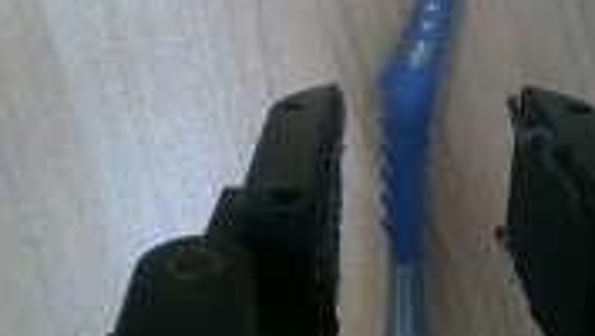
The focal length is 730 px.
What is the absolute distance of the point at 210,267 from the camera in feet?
0.240

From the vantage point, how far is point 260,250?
0.252 feet

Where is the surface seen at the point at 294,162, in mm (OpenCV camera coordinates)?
(0, -1, 84)

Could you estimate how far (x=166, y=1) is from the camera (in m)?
0.142

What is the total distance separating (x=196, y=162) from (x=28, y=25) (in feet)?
0.138

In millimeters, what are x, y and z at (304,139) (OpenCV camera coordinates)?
(1, -4, 90)

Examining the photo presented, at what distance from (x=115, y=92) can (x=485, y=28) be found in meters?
0.073

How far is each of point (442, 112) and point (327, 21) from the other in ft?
0.093

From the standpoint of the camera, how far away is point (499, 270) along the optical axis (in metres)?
0.146

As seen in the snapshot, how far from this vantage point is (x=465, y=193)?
144 millimetres

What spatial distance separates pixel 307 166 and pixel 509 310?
0.082m

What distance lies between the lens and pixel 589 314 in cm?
7.6

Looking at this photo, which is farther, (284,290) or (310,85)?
(310,85)

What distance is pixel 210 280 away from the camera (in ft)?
0.231

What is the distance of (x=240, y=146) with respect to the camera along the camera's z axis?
0.146m

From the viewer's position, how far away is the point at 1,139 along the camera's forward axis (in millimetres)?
150

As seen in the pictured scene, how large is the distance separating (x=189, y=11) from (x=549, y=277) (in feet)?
0.285

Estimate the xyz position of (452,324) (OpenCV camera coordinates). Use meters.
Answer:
(0.032, 0.032, 0.149)

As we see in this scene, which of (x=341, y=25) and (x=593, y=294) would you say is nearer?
(x=593, y=294)

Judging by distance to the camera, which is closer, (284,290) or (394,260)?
(284,290)

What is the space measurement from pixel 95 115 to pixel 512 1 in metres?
0.084
